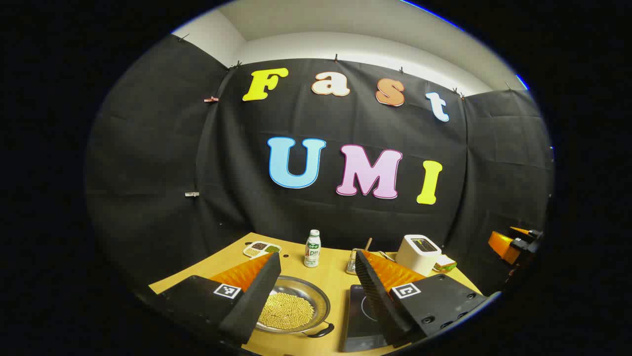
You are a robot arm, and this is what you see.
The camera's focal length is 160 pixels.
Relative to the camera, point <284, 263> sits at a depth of 23.6 in.
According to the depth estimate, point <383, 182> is 32.6 in from the camera.
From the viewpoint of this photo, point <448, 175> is 32.3 in away.
